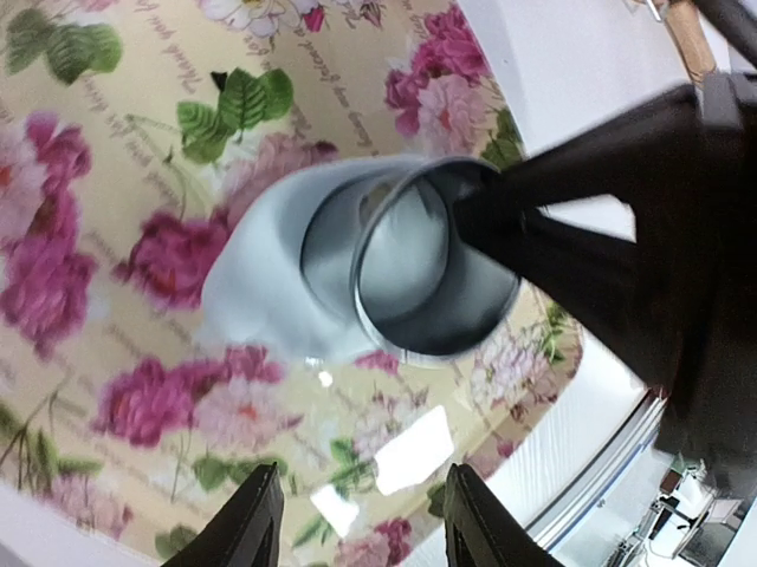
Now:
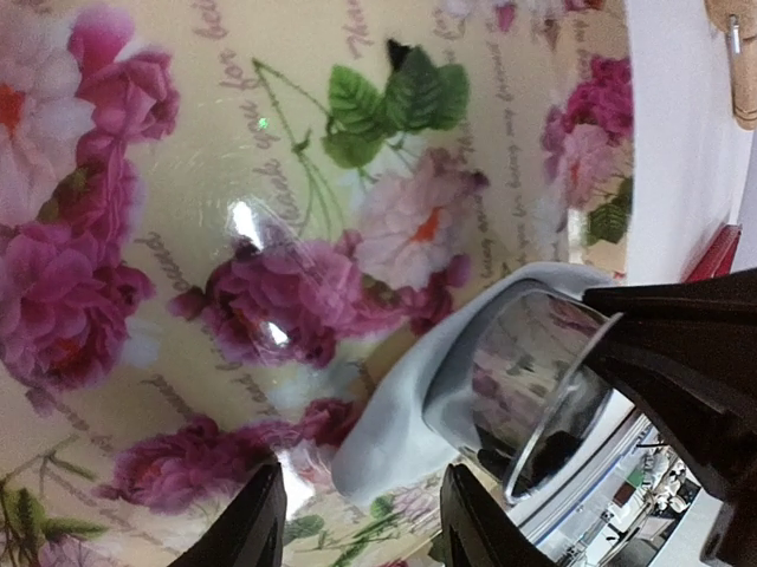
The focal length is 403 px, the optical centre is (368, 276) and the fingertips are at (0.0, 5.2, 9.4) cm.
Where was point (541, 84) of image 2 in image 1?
[372, 57]
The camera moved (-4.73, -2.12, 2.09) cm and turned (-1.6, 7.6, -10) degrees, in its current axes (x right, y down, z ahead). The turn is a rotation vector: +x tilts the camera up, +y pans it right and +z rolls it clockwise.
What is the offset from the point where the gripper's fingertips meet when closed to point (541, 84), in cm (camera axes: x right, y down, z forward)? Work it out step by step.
In image 1: (372, 57)
Lens distortion: too large to triangulate
Estimated depth ≈ 9.4 cm
Right of the camera ≈ 4.7 cm
Down from the camera ≈ -5.2 cm
Offset = (right, down, depth) − fingertips = (4.7, -5.2, 9.4) − (0.0, 5.2, 9.4) = (4.7, -10.4, 0.0) cm
Between the fingers? no
